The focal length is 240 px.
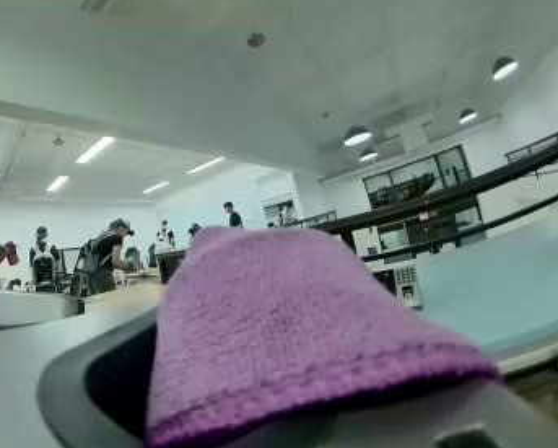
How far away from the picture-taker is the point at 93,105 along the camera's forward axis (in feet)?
4.766

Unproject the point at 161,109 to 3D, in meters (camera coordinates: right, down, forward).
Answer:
(-1.144, -1.147, 2.095)

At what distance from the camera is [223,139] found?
9.600 feet

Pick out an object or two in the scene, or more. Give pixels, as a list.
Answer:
- purple cloth [285, 331]

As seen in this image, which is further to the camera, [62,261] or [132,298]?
[62,261]

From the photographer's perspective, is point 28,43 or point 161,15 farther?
point 161,15

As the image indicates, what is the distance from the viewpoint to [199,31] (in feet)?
7.236

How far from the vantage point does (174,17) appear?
1.882 metres

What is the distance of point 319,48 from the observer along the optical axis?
3.083 m

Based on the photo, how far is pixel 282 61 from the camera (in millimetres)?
3125

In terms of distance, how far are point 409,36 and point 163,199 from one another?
6226mm

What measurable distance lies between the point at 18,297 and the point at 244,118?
11.935 ft

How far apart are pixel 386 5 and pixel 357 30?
528mm

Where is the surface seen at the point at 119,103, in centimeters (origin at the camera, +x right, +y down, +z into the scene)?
(-136.6, -104.8, 166.5)

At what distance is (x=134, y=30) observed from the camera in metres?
1.757

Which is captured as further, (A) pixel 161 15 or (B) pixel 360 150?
(B) pixel 360 150

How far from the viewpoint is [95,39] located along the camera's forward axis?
139.8 cm

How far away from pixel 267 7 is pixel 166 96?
1.610 m
